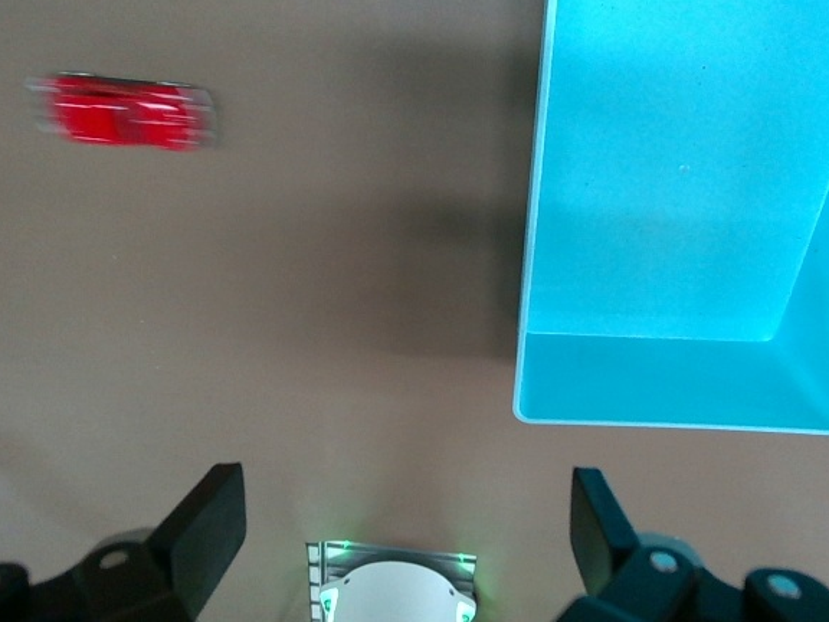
- Measure the sideways offset of the blue box located at [677, 406] from the jaws. Report lengths in meters.
- 0.180 meters right
- Can you tell how far the blue box located at [677, 406] is from the camera, in meters?
- 0.407 meters
